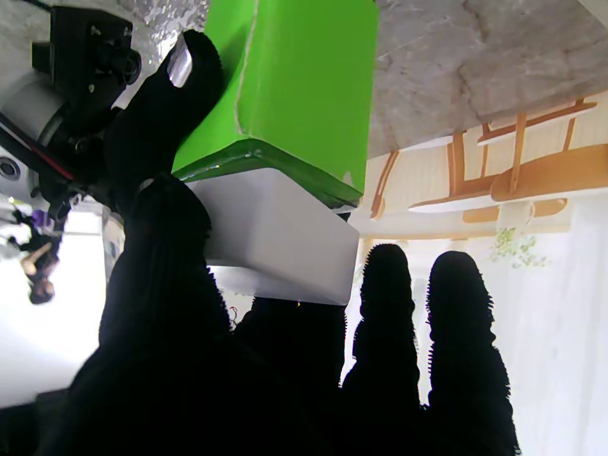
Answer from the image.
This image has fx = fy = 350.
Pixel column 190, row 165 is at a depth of 13.2 cm.
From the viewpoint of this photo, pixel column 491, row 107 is 43.8 cm away.
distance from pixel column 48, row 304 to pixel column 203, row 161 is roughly 389.4 cm
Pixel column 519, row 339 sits 39.1 cm from the camera.
